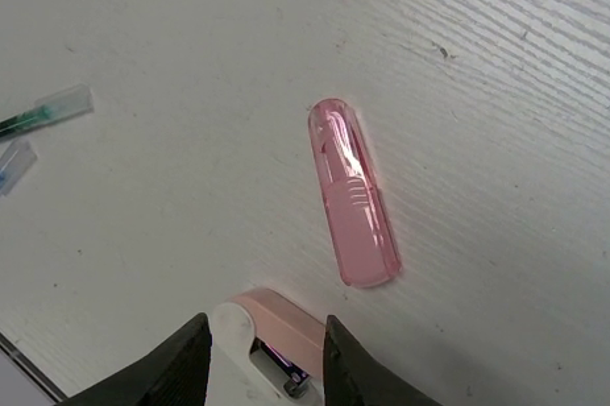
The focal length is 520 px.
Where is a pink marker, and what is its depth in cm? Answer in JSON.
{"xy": [351, 210], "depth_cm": 22.9}
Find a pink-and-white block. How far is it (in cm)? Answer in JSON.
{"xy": [278, 327], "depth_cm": 24.2}
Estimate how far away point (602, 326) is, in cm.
20.2
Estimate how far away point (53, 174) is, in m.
0.323
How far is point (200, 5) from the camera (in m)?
0.257
